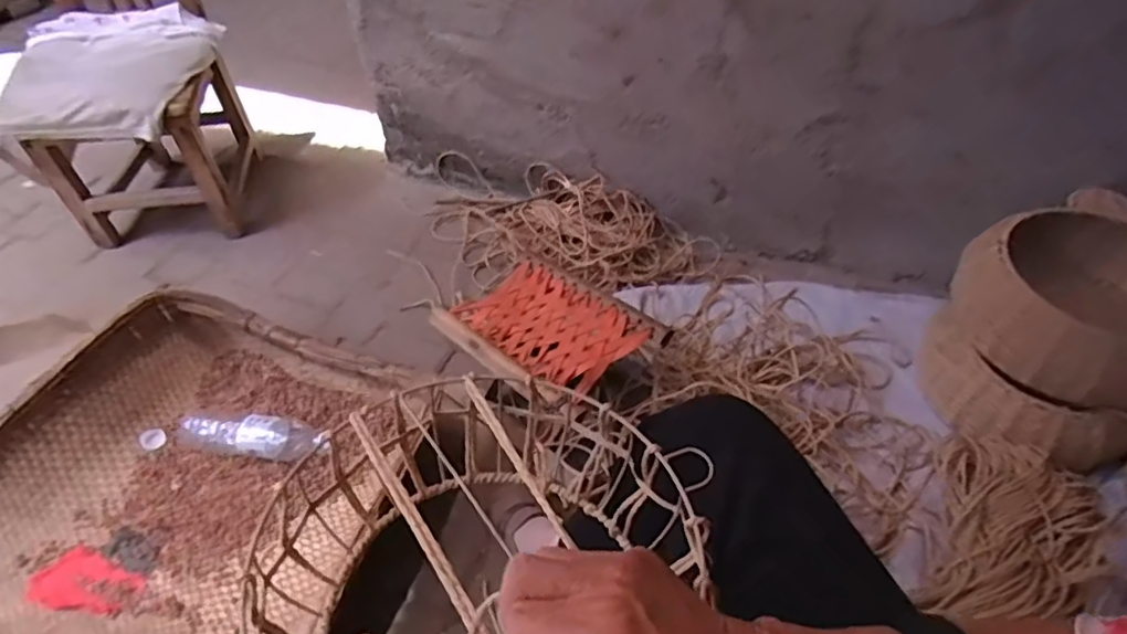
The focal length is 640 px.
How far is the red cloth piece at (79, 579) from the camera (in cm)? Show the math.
Edges: (32, 574), (146, 584)
True span ~ 15.3 cm
Apparent span = sqrt((146 - 32)**2 + (584 - 574)**2) = 114 px
Depth = focal length * true span / apparent span = 640 * 15.3 / 114 = 85.9 cm
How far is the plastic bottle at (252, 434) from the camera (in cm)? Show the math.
Edges: (177, 430), (325, 443)
True span ~ 22.6 cm
Apparent span = sqrt((325 - 177)**2 + (443 - 430)**2) = 149 px
Depth = focal length * true span / apparent span = 640 * 22.6 / 149 = 97.1 cm
